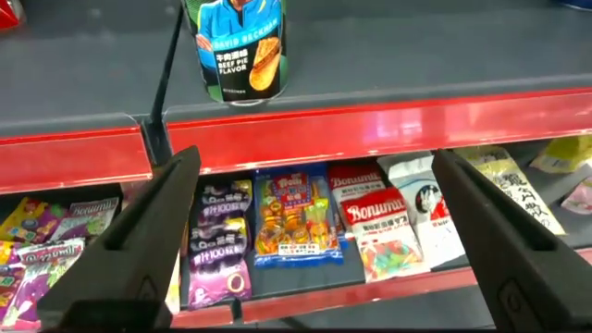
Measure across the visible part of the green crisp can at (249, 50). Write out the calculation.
Real size ~ 5.8 cm
Opposite edges: (197, 53), (285, 49)
Apparent size = sqrt((285 - 197)**2 + (53 - 49)**2) = 88 px
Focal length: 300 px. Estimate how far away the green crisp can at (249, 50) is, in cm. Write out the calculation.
Depth = focal length * real size / apparent size = 300 * 5.8 / 88 = 19.8 cm
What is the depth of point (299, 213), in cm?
58.5
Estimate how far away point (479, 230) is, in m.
0.096
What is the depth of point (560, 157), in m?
0.671
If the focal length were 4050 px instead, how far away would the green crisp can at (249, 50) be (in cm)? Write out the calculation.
Depth = focal length * real size / apparent size = 4050 * 5.8 / 88 = 266.9 cm
